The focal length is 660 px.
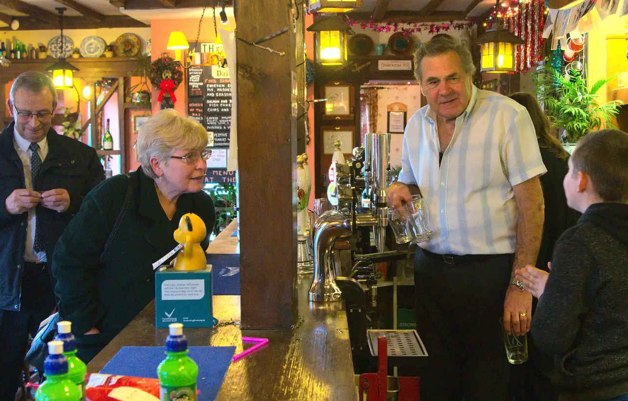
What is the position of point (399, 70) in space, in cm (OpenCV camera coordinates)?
(120, -183, 922)

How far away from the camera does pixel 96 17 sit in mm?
9798

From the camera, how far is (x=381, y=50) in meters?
9.16

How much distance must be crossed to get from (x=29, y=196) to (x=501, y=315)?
200 centimetres

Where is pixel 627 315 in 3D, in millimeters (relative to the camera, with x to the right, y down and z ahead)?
(874, 320, 1806)

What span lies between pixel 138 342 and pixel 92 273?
21.5 inches

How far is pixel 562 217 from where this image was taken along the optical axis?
293 cm

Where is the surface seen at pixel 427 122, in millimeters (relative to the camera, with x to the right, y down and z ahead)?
(448, -309, 2579)

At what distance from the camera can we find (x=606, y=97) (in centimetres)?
571

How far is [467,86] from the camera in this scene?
2424 mm

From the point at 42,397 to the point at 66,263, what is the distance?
1239 millimetres

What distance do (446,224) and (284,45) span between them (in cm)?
96

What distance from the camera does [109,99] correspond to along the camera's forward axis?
11.1 meters

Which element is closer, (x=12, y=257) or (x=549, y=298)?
(x=549, y=298)

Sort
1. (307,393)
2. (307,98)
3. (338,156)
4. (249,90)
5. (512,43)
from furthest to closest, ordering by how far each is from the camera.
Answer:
(307,98) > (512,43) > (338,156) > (249,90) > (307,393)

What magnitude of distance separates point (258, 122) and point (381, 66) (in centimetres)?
762

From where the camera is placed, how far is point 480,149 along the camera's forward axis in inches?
93.7

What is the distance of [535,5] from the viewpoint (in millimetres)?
6753

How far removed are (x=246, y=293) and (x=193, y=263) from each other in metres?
0.18

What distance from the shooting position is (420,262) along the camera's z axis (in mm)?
2579

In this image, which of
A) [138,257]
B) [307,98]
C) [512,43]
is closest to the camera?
[138,257]

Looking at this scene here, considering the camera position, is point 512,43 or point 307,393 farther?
point 512,43
